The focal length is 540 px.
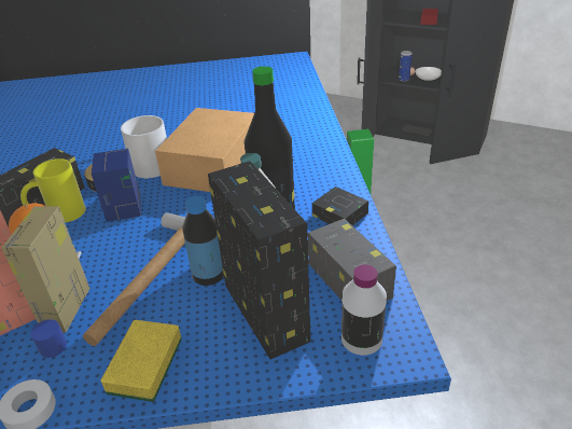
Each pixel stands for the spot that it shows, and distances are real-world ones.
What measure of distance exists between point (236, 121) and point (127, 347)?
567mm

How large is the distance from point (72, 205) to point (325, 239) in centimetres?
49.8

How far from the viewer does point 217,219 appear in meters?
0.762

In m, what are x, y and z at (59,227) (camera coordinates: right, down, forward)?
(-0.327, 0.019, 0.769)

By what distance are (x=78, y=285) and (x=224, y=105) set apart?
0.706 meters

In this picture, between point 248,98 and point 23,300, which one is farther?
point 248,98

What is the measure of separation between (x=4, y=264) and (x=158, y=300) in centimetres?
22.6

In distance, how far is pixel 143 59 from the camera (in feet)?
5.295

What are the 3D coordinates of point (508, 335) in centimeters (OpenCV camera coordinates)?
(71.3, 38.7, 173.3)

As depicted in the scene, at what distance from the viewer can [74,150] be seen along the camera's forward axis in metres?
1.238

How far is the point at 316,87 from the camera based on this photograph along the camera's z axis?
4.742 ft

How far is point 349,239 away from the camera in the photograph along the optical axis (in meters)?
0.830

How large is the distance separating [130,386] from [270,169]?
1.228 ft

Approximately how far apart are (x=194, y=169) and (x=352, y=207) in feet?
1.052

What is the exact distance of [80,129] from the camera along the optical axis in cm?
131.9

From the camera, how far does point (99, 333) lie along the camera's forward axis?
764 mm

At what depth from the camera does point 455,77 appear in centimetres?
231.7

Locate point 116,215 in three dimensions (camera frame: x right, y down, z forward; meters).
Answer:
(-0.319, 0.001, 1.005)

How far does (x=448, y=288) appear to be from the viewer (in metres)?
1.911
